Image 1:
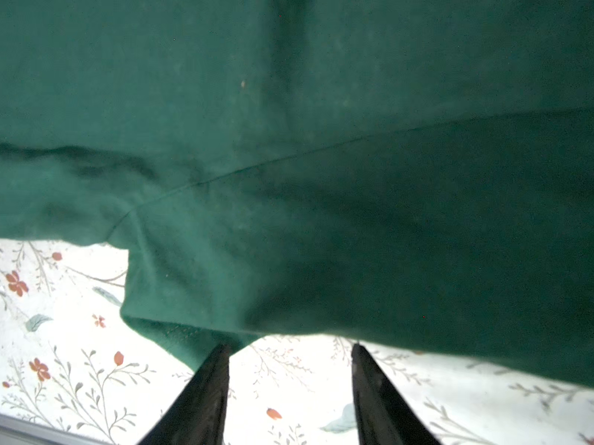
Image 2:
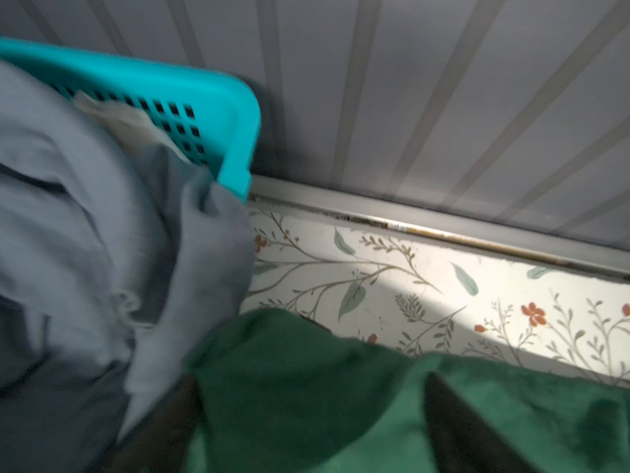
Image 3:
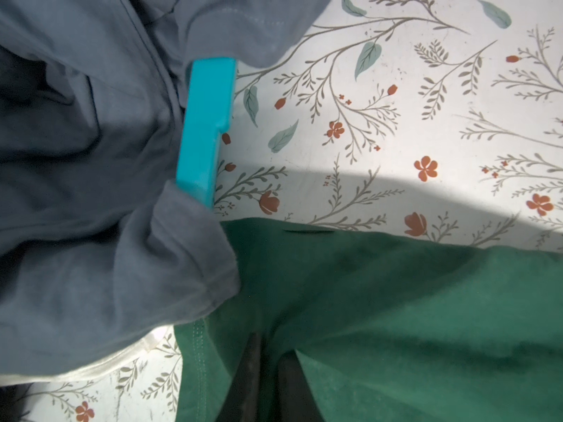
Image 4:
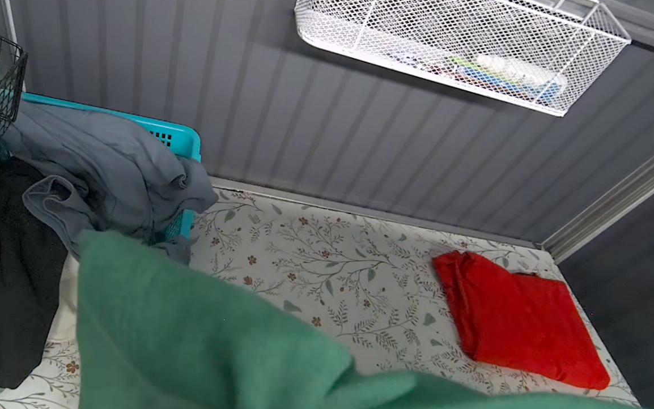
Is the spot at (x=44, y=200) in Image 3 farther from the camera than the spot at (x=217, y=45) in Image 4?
nope
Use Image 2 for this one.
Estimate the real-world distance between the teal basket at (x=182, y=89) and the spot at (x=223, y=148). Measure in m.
0.039
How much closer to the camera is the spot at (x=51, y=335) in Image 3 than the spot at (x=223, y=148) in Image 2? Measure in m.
0.113
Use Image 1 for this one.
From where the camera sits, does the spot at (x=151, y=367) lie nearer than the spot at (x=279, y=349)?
nope
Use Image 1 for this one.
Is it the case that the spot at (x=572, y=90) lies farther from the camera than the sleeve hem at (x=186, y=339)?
nope
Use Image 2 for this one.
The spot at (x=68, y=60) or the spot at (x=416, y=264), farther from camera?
spot at (x=416, y=264)
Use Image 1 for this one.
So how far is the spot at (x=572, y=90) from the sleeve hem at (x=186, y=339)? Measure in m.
0.171
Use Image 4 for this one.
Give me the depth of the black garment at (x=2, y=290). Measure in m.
0.361
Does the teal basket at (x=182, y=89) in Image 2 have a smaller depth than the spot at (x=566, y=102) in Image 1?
nope
